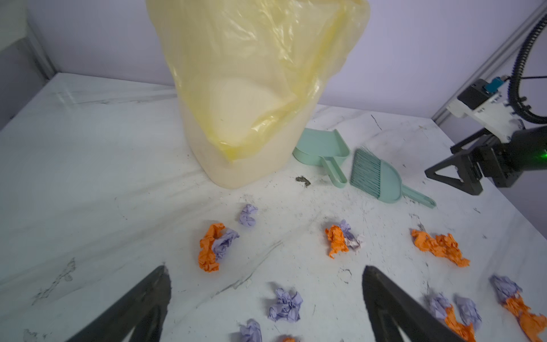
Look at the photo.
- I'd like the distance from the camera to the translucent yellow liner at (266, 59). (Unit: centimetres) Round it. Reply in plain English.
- From where the picture was taken, the translucent yellow liner at (266, 59) is about 17 centimetres away.
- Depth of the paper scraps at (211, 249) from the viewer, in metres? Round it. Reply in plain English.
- The paper scraps at (211, 249) sits 0.25 metres from the camera.
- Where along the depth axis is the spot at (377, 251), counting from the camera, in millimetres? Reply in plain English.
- Along the camera's viewing axis, the spot at (377, 251) is 336 millimetres out.
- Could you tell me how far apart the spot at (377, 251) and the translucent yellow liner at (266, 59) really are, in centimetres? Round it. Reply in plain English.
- The Euclidean distance from the spot at (377, 251) to the translucent yellow liner at (266, 59) measures 34 centimetres.
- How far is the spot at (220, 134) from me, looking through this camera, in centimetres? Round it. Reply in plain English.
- The camera sees the spot at (220, 134) at a depth of 22 centimetres.
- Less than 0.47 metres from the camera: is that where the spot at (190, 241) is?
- yes
